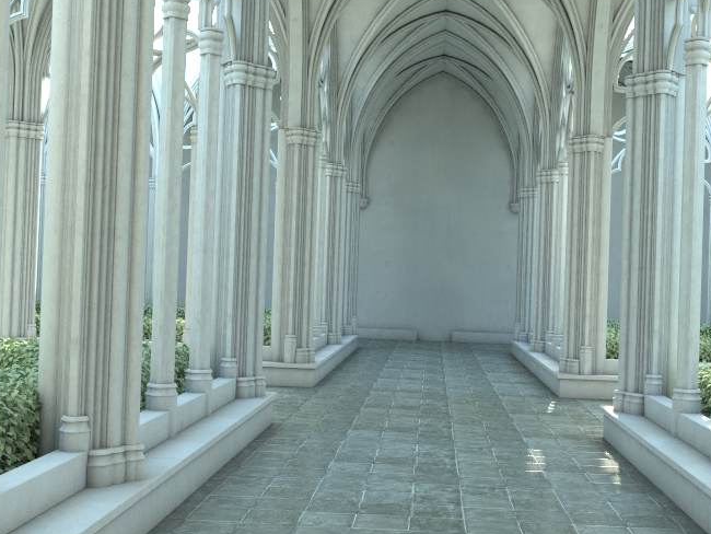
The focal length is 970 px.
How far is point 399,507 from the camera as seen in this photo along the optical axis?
7345mm

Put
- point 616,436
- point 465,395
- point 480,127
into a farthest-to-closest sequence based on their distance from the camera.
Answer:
1. point 480,127
2. point 465,395
3. point 616,436

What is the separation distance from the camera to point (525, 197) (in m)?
23.2

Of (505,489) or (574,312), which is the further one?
(574,312)

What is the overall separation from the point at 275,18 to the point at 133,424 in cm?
1056

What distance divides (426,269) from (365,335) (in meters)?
2.57

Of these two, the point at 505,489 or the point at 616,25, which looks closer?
the point at 505,489

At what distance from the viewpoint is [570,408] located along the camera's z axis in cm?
1356

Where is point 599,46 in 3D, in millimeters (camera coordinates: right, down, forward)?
(3781, -3408, 14913)

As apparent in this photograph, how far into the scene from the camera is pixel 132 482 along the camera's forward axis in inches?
248

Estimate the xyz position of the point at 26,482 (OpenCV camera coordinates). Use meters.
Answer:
(-1.75, 1.14, 5.20)

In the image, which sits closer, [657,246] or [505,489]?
[505,489]

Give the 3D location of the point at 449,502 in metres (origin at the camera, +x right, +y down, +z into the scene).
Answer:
(0.73, 1.83, 7.54)

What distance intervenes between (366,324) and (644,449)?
19391 mm

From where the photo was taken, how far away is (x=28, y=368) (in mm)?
8039

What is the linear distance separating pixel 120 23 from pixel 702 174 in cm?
551

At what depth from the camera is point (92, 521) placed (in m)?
5.28

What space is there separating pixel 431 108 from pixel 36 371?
841 inches

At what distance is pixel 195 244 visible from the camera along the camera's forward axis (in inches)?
368

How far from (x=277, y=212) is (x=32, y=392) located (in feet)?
30.9

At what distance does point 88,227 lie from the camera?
6.12 m

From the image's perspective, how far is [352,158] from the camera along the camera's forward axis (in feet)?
77.1

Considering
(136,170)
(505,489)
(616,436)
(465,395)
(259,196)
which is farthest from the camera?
(465,395)
